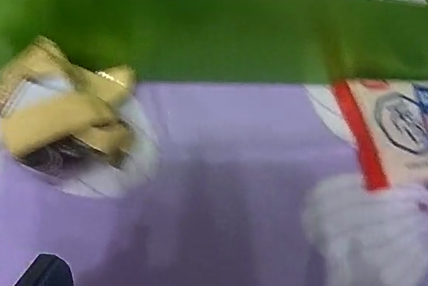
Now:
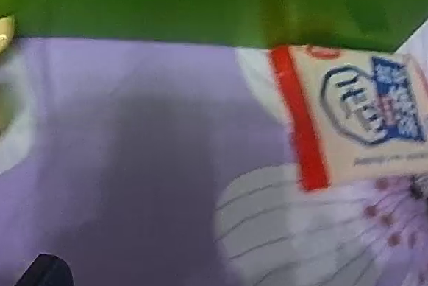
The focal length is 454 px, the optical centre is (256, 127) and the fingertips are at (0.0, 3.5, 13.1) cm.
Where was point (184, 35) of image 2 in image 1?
[264, 76]
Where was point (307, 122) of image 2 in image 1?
[367, 140]
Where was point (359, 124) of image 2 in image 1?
[409, 139]
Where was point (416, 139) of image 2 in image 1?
out of view
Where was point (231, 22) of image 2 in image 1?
[299, 65]
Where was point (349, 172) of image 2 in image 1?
[403, 176]
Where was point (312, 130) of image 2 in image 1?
[371, 146]
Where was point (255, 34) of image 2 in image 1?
[319, 73]
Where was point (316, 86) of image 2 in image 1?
[372, 111]
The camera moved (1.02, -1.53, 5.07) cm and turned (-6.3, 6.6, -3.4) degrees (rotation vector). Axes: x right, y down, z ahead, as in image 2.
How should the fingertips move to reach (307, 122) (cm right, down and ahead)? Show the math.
Match in image 1: (367, 140)
Lens distortion: small
Corrected for the turn = (367, 140) rotated by (6.3, -6.6, 3.4) degrees = (314, 95)
Shift in y = 95 − 122 = -27 px
Pixels from centre = 95 − 127 = -32 px
Depth = (focal length × move down − pixels from centre × move ahead) ÷ shift = (454 × (-1.53) − (-32) × 5.07) ÷ (-27) = (-694.62 − (-162.24)) ÷ (-27) = -532.38 ÷ (-27) = 19.7 cm
Right of the camera = (x − centre x) × depth ÷ focal length = (307 − 256) × 19.7 ÷ 454 = 2.2 cm
Down from the camera = (y − centre y) × depth ÷ focal length = (122 − 127) × 19.7 ÷ 454 = -0.2 cm
From the fingertips = (right, down, depth) − fingertips = (2.2, -0.2, 19.7) − (0.0, 3.5, 13.1) = (2.2, -3.7, 6.6) cm
Would closing now pinch that exact spot? no
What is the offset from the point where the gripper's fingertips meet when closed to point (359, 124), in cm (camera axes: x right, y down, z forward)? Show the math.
Match in image 1: (409, 139)
Lens distortion: small
Corrected for the turn = (409, 139) rotated by (6.3, -6.6, 3.4) degrees = (353, 97)
Shift in y = 97 − 124 = -27 px
Pixels from centre = 97 − 127 = -30 px
Depth = (focal length × move down − pixels from centre × move ahead) ÷ shift = (454 × (-1.53) − (-30) × 5.07) ÷ (-27) = (-694.62 − (-152.1)) ÷ (-27) = -542.52 ÷ (-27) = 20.1 cm
Right of the camera = (x − centre x) × depth ÷ focal length = (359 − 256) × 20.1 ÷ 454 = 4.6 cm
Down from the camera = (y − centre y) × depth ÷ focal length = (124 − 127) × 20.1 ÷ 454 = -0.1 cm
From the fingertips = (right, down, depth) − fingertips = (4.6, -0.1, 20.1) − (0.0, 3.5, 13.1) = (4.6, -3.6, 7.0) cm
Would closing now pinch that exact spot? no
